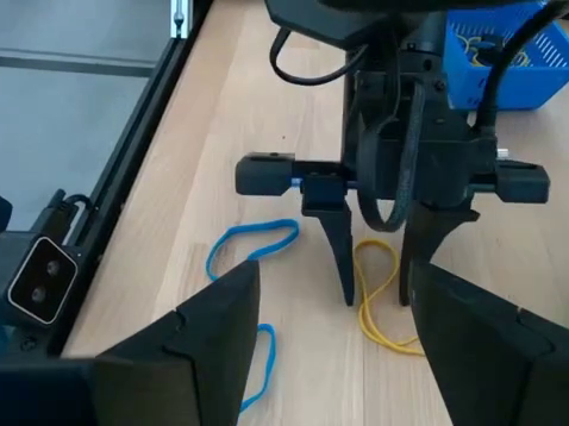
<question>Please give the horizontal and the vertical move that line up the jaws with the blue basket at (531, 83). Answer in inches.</question>
<answer>Right 7.7 inches, up 1.6 inches</answer>
<question>if the hand moves 8 inches straight ahead, does it still fall short of the blue basket</question>
<answer>Yes</answer>
